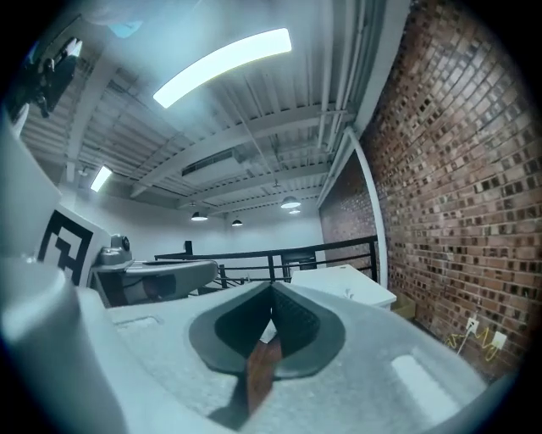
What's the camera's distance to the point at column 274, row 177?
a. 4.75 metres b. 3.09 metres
b. 3.09 metres
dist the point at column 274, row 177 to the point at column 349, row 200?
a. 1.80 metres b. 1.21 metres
a. 1.80 metres
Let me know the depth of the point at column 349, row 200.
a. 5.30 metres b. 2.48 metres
b. 2.48 metres
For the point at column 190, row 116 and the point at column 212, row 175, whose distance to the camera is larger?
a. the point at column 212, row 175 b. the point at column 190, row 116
a. the point at column 212, row 175
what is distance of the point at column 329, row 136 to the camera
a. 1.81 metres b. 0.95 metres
a. 1.81 metres
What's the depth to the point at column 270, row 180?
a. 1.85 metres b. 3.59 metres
b. 3.59 metres
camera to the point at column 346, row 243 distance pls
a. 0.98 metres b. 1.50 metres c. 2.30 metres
b. 1.50 metres
